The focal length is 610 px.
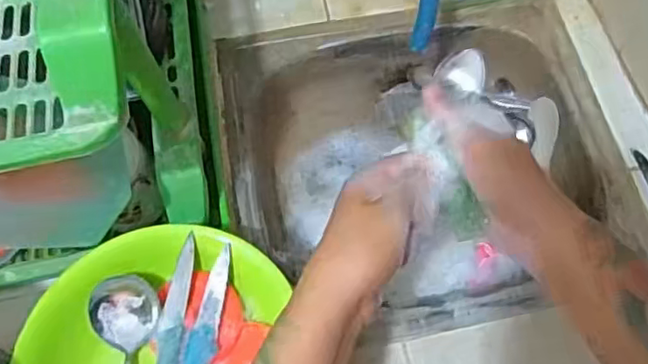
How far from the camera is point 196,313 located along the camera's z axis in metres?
0.54

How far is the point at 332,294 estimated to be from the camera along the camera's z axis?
1.277 ft

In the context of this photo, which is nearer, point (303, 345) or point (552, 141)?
point (303, 345)

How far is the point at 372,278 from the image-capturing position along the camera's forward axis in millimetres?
399

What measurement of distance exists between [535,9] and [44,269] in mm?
635

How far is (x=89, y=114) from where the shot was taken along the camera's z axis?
38.8 centimetres

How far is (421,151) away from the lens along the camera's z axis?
17.76 inches

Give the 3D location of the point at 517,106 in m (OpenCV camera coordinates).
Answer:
(0.258, -0.101, 0.782)

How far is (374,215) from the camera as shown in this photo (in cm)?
40.8

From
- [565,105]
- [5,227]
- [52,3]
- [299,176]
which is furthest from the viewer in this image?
[299,176]

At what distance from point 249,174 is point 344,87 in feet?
0.63

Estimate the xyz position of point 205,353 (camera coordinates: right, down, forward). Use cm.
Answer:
(-9.7, 14.0, 53.6)

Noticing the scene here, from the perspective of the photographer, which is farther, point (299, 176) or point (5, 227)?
point (299, 176)

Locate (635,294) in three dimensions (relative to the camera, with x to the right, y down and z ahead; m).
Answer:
(0.193, 0.068, 0.372)

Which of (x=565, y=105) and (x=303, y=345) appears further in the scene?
(x=565, y=105)

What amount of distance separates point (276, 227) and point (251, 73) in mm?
192

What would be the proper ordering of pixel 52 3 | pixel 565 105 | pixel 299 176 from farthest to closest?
pixel 299 176, pixel 565 105, pixel 52 3

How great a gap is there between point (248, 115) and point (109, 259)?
0.24 m

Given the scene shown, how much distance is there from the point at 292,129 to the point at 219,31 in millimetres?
154

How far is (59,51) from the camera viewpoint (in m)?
0.37

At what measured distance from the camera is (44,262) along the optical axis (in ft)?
2.05

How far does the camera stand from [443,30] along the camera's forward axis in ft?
2.54

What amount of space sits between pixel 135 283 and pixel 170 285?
0.03 metres
